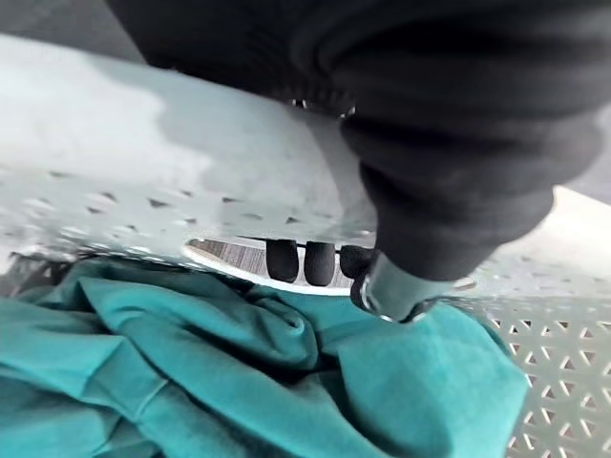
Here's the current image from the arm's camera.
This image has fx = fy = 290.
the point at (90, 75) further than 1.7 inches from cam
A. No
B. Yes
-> B
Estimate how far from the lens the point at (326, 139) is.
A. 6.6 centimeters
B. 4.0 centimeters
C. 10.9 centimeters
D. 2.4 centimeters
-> A
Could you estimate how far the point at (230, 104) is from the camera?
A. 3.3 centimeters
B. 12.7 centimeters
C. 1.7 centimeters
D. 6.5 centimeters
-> D
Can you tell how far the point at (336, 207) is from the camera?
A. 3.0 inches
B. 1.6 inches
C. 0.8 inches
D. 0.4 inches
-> A
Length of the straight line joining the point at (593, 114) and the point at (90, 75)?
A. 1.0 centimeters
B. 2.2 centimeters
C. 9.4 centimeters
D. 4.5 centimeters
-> C
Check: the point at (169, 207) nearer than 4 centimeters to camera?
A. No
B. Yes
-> A
